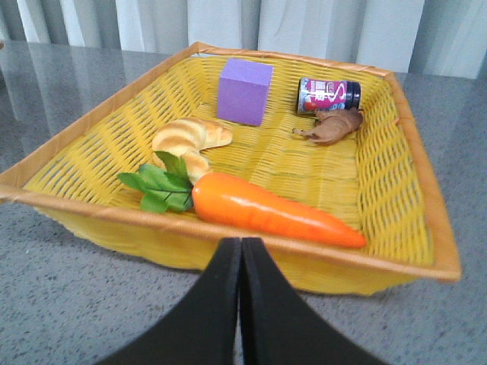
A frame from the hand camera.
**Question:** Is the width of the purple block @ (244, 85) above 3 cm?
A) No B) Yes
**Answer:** B

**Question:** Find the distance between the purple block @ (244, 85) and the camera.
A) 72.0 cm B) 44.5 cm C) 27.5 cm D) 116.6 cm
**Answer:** B

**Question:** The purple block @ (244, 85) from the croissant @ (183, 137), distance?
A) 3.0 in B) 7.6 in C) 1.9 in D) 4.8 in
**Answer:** D

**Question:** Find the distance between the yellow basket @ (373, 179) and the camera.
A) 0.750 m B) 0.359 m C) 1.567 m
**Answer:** B

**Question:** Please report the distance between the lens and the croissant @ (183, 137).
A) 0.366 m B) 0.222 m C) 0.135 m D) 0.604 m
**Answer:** A

